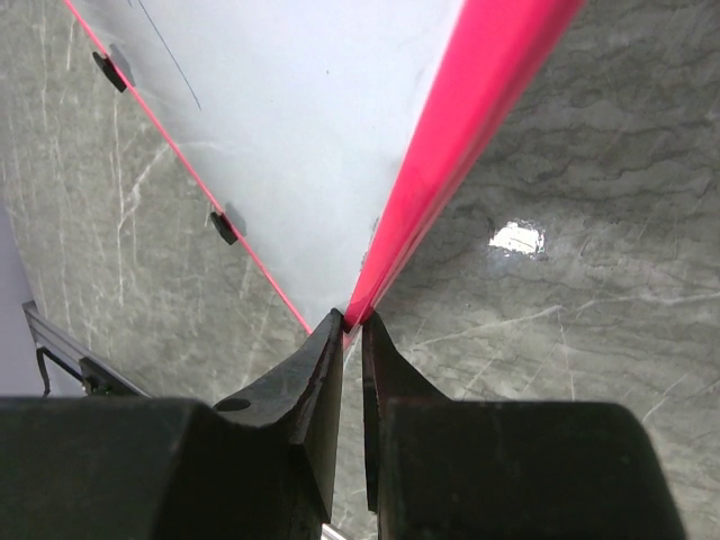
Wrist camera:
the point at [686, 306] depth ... 17.5 cm
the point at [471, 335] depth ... 23.9 cm
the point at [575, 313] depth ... 20.3 cm
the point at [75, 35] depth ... 37.4 cm
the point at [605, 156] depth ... 17.5 cm
